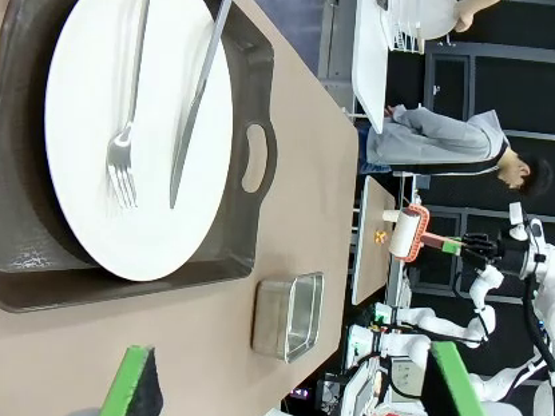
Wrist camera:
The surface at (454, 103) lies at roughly 436.3 centimeters from the camera.
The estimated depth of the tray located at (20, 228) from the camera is 28.2 centimeters.
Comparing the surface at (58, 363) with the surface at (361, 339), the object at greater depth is the surface at (361, 339).
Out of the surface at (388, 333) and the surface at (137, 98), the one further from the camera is the surface at (388, 333).
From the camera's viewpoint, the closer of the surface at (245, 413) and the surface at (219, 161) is the surface at (219, 161).
